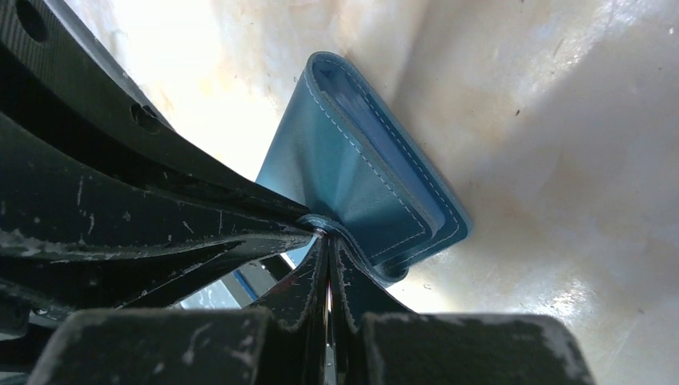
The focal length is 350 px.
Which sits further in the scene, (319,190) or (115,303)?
(319,190)

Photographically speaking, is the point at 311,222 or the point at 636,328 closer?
the point at 636,328

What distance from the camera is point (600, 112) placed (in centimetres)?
7.5

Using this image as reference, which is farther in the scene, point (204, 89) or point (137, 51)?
point (137, 51)

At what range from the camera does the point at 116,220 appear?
7.5cm

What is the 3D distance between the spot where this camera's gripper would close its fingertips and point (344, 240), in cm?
1.4

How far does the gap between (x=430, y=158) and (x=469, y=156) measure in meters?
0.01

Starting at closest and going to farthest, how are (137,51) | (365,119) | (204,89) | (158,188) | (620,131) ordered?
(620,131)
(158,188)
(365,119)
(204,89)
(137,51)

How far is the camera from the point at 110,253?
0.237ft

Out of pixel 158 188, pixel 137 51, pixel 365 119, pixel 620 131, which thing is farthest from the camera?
pixel 137 51

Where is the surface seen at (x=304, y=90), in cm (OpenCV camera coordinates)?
(-1.2, -3.5, 11.7)

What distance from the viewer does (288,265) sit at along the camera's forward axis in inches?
10.31

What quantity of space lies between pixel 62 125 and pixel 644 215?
0.419 ft

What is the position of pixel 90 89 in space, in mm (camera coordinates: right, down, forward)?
(-57, -24, 77)

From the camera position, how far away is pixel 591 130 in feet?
0.26

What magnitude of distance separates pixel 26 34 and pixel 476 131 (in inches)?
4.08

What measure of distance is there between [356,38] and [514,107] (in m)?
0.06

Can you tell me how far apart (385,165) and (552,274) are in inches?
2.31

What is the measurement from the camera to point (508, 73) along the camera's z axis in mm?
85

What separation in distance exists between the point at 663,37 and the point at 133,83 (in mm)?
396

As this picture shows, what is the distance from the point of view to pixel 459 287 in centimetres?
13.0

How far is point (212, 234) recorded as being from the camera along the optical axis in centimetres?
10.2

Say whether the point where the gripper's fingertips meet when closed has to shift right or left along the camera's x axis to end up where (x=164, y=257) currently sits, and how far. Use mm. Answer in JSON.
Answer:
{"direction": "left", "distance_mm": 54}

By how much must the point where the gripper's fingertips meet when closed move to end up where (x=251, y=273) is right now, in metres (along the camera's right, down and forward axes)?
(-0.075, 0.050, 0.160)

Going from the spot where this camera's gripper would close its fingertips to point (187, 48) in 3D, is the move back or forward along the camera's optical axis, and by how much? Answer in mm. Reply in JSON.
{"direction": "forward", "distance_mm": 63}

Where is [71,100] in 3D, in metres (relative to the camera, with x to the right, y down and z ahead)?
(-0.056, -0.020, 0.071)

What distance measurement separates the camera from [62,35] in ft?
0.24
